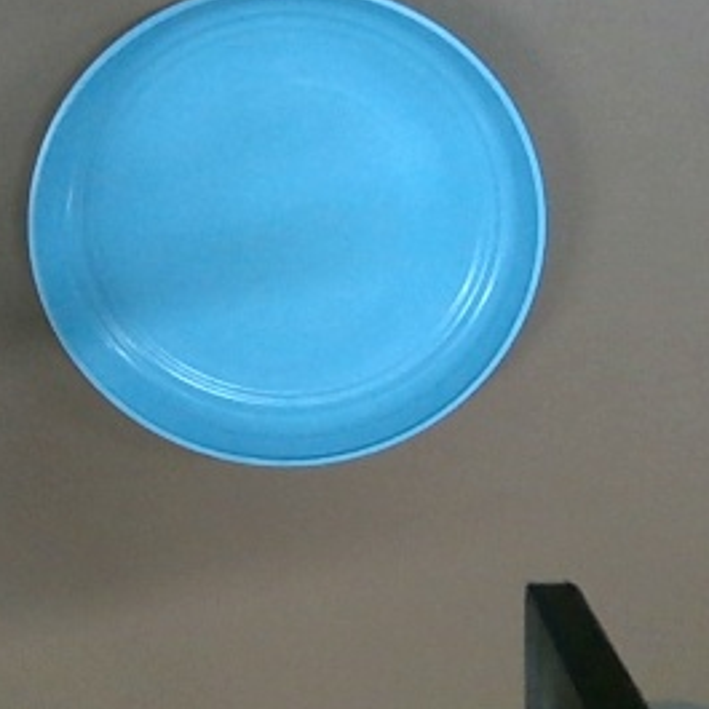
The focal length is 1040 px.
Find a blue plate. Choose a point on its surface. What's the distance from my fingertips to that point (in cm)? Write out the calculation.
Where the fingertips would meet: pixel (223, 600), depth ~ 16.4 cm
Blue plate: pixel (290, 212), depth ~ 41.2 cm
Forward = object depth - fingertip depth = 41.2 - 16.4 = 24.8 cm
Right of the fingertips ~ 1.0 cm
Down from the fingertips ~ -6.4 cm
Straight-line distance = sqrt(forward**2 + right**2 + down**2) = sqrt(24.8**2 + 1.0**2 + (-6.4)**2) = 25.6 cm
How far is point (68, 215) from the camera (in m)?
0.40
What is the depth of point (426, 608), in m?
0.48
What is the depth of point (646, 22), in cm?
39.1
